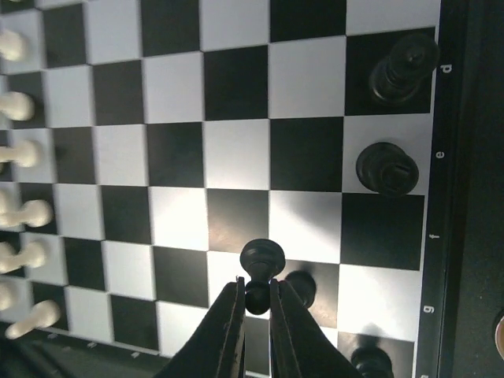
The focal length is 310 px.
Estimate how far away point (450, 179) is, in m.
0.117
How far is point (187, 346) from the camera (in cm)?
5.7
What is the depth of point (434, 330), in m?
0.126
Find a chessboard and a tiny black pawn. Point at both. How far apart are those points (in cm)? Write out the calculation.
Chessboard: pixel (197, 129), depth ≈ 14.6 cm
Tiny black pawn: pixel (302, 281), depth ≈ 13.7 cm
Offset in the image plane ≈ 8.4 cm
Depth offset = 14.6 - 13.7 = 0.9 cm
Straight-line distance = √(offset in the image plane² + depth offset²) = √(8.4² + 0.9²) = 8.4 cm
